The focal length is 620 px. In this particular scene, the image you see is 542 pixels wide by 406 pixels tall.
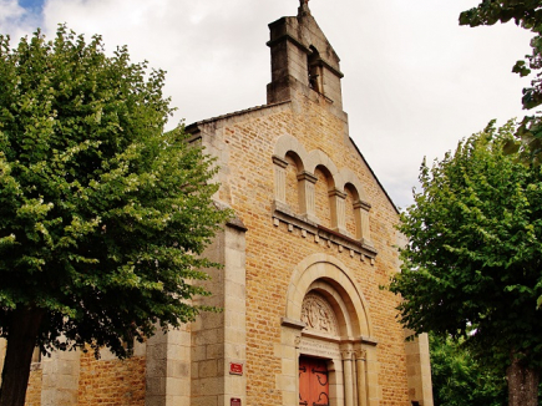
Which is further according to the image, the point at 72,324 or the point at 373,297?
the point at 373,297

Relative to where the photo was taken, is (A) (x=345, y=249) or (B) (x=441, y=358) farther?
(B) (x=441, y=358)

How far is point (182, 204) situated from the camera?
10407mm

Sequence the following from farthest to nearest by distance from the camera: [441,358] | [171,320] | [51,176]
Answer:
[441,358] → [171,320] → [51,176]

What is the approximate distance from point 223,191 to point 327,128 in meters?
5.61

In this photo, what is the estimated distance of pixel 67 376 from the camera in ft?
49.4

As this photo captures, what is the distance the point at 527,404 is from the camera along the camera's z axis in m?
11.8

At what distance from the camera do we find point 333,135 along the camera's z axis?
1934cm

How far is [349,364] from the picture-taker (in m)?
17.6

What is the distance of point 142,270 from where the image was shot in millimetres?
10254

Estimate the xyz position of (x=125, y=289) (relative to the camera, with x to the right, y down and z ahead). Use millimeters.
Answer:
(-2365, 1404, 9888)

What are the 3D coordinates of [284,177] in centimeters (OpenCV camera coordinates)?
(35, -68, 1671)

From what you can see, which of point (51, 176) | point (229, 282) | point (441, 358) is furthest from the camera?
point (441, 358)

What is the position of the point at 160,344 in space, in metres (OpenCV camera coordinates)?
(-2.38, 3.03, 13.09)

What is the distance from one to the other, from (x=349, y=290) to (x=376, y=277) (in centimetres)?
202

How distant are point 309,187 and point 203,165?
21.0ft

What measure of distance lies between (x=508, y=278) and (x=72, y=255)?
26.2 ft

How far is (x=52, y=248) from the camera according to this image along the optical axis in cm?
855

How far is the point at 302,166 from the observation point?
17.5 meters

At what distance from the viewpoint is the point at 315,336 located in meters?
16.8

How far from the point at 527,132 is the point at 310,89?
13.8m

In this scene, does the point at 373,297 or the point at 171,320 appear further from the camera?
the point at 373,297

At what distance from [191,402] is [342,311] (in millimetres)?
6227
